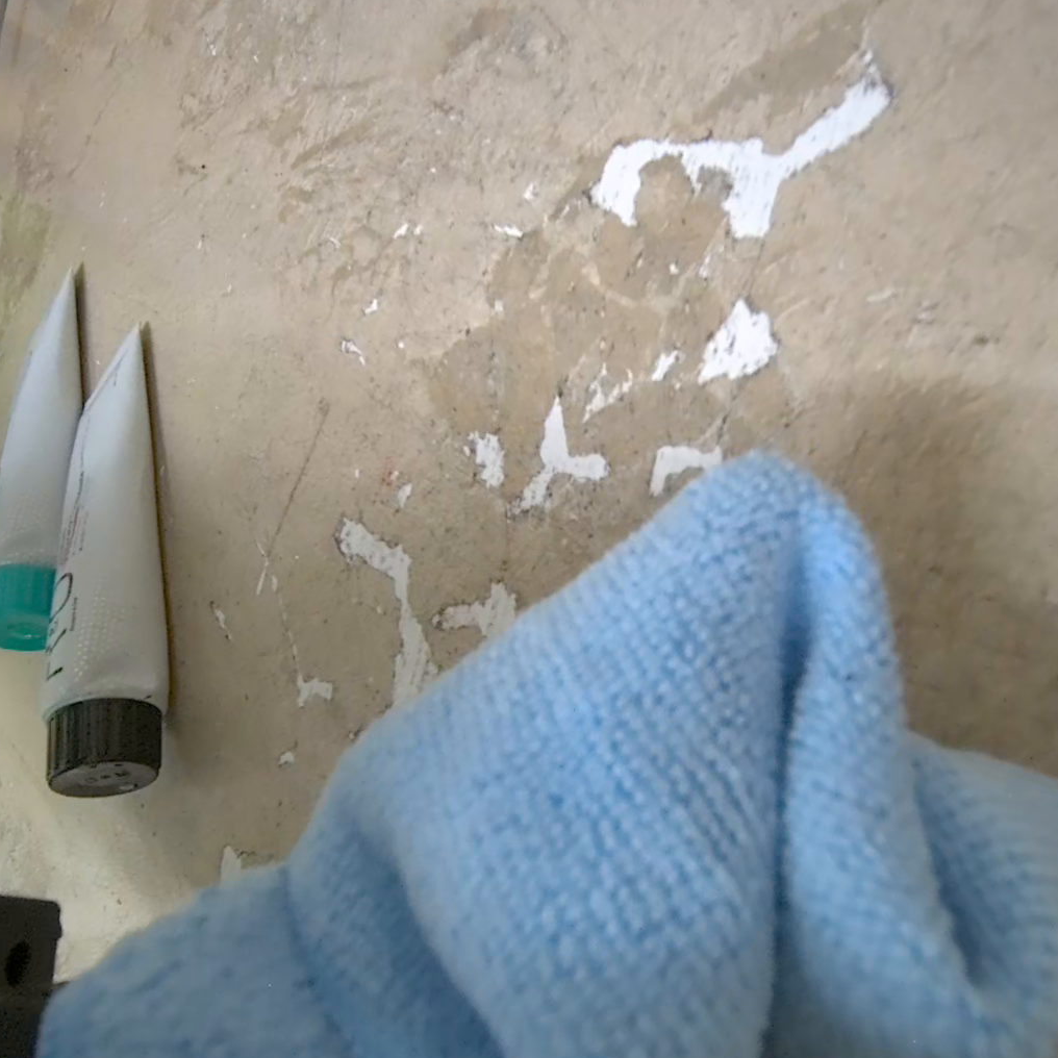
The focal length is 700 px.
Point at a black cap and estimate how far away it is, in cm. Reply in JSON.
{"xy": [109, 729], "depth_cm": 20.5}
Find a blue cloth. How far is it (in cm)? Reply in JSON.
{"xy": [664, 803], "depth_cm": 7.1}
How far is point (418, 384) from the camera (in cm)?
18.0
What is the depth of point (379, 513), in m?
0.183
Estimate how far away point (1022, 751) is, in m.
0.101
